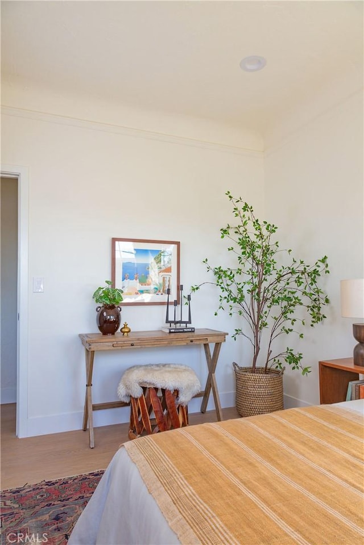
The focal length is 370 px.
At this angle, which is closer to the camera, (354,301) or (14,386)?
(354,301)

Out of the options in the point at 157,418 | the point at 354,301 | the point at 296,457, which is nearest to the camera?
the point at 296,457

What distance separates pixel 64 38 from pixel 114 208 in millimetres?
1305

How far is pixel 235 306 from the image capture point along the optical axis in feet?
12.2

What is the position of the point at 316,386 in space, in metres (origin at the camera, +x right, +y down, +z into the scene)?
(1.15, 0.98, 3.19)

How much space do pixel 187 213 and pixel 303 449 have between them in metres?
2.66

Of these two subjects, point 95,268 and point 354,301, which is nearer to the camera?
point 354,301

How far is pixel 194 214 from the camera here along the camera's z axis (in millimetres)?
3611

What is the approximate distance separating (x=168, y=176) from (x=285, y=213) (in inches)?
46.3

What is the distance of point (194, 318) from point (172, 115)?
1.93 meters

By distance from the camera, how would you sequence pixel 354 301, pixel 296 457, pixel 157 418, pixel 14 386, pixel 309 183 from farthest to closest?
pixel 14 386 > pixel 309 183 > pixel 157 418 > pixel 354 301 > pixel 296 457

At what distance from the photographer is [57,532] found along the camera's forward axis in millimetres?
1771

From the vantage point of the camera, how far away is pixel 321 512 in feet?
2.80

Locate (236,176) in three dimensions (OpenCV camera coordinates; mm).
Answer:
(560, -984, 3816)

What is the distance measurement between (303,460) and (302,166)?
2.82 m

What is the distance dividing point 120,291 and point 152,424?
1.10 m

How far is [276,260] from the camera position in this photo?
3717 mm

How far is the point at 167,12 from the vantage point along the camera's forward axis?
7.18 ft

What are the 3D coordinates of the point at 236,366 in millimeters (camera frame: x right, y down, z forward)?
(506, 868, 3449)

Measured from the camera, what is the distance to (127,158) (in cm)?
337

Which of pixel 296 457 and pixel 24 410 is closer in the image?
pixel 296 457

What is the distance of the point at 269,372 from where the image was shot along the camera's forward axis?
340cm

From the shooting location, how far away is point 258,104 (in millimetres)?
3344
